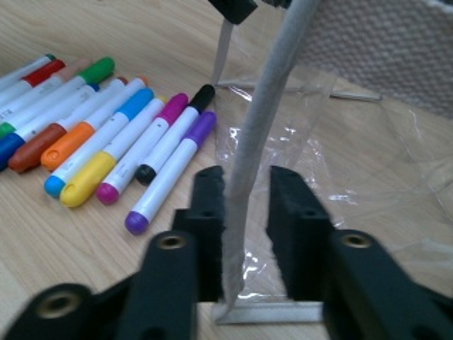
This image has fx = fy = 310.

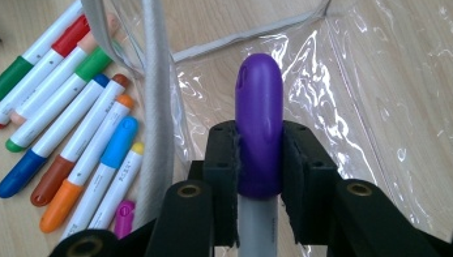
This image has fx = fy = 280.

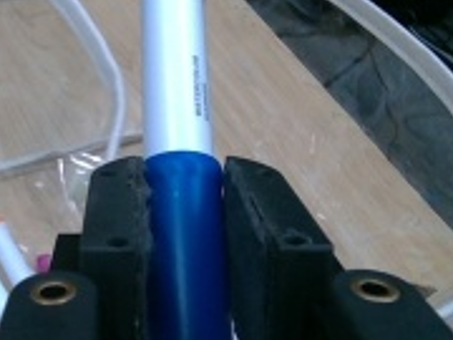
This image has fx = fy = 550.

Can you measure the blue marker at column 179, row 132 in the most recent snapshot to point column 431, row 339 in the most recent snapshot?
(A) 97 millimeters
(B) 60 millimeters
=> B
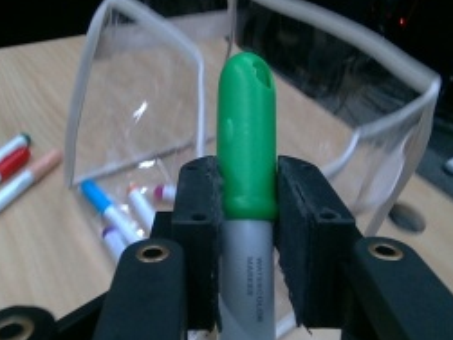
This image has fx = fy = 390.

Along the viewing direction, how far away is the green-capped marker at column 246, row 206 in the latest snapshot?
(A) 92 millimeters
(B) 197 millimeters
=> A
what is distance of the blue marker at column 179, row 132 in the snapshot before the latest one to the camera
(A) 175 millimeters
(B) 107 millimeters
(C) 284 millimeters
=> B
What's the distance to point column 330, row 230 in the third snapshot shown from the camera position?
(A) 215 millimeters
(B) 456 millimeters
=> B
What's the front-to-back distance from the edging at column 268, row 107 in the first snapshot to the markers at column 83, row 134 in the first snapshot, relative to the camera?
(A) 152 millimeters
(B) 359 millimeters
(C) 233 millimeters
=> A
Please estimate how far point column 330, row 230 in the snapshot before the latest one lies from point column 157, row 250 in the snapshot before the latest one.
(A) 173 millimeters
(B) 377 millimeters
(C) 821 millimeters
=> B
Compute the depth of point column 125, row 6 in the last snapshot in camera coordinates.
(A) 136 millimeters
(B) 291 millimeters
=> B
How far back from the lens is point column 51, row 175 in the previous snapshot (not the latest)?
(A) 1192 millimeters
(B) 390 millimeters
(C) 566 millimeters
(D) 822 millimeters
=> B
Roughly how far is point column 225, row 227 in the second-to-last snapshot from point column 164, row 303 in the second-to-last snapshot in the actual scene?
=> 18 millimeters.
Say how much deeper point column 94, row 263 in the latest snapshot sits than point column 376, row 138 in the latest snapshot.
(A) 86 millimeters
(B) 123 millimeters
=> B
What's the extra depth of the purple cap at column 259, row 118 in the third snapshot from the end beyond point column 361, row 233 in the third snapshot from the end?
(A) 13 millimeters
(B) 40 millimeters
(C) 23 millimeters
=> B
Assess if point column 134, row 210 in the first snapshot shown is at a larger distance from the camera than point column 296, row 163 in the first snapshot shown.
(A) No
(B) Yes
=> A
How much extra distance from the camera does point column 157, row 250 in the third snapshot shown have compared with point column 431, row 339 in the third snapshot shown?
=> 30 millimeters.
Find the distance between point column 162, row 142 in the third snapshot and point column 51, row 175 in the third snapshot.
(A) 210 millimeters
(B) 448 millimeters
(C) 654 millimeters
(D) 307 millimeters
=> D
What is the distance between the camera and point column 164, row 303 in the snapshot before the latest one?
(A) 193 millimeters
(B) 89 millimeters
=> B
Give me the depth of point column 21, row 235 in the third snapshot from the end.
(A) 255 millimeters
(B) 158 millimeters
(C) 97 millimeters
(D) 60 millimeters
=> A
